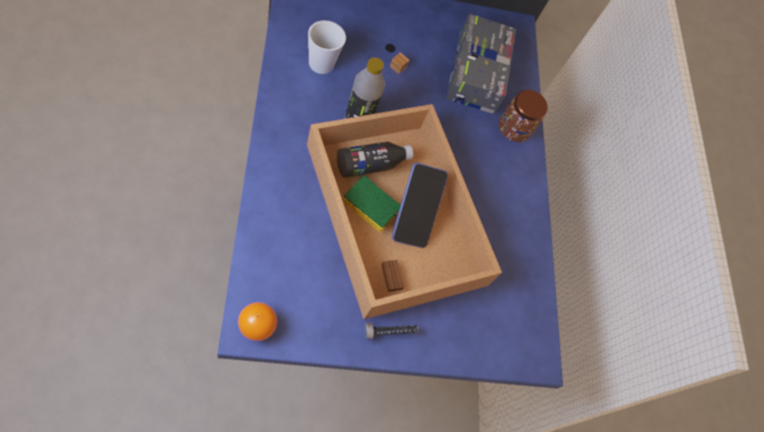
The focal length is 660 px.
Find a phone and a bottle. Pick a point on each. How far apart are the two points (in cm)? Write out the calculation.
Phone: pixel (419, 205), depth: about 127.3 cm
Bottle: pixel (367, 90), depth: about 126.5 cm
Difference across the image: about 24.2 cm
Depth difference = 127.3 - 126.5 = 0.8 cm
Straight-line distance = sqrt(difference across the image^2 + depth difference^2) = sqrt(24.2^2 + 0.8^2) = 24.2 cm
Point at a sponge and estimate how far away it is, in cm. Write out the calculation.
Pixel: (371, 203)
Opposite edges: (352, 187), (391, 219)
Size in pixels = sqrt((391 - 352)^2 + (219 - 187)^2) = 50 px
True size: about 10.1 cm
Distance = focal length * true size / size in pixels = 660 * 10.1 / 50 = 133.3 cm
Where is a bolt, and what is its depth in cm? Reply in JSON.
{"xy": [387, 329], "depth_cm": 119.4}
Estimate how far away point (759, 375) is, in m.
2.415
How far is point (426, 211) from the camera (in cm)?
128.1
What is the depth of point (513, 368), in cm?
123.6
